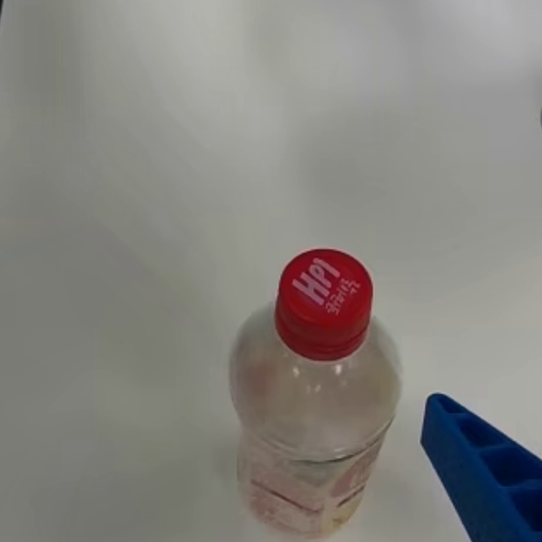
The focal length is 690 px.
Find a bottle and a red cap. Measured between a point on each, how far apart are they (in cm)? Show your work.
Bottle: pixel (312, 394), depth ~ 23.9 cm
Red cap: pixel (319, 305), depth ~ 21.4 cm
Gap in the image plane ~ 3.4 cm
Depth gap = 23.9 - 21.4 = 2.5 cm
Straight-line distance = sqrt(gap in the image plane**2 + depth gap**2) = sqrt(3.4**2 + 2.5**2) = 4.2 cm
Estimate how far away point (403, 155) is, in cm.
52.1
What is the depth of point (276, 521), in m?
0.353
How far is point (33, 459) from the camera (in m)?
0.401
